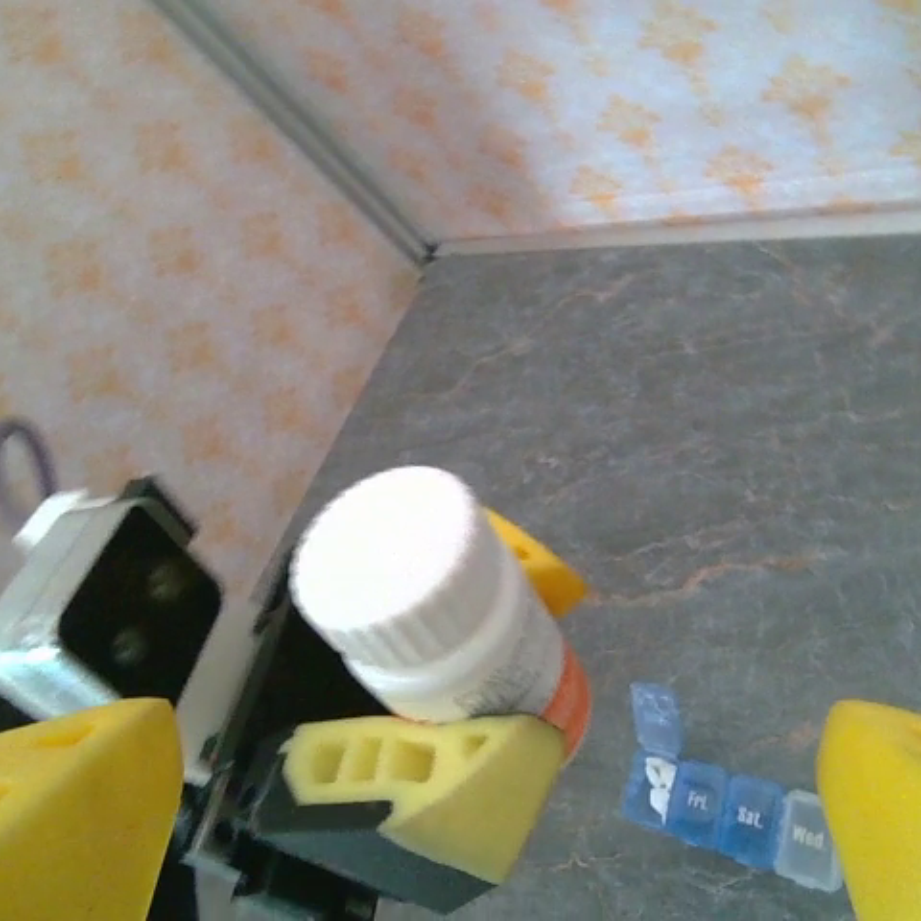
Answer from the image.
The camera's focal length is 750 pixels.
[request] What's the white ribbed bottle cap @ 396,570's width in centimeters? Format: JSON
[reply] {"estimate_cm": 4}
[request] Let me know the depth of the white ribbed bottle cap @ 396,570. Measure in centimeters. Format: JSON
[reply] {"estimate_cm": 15}
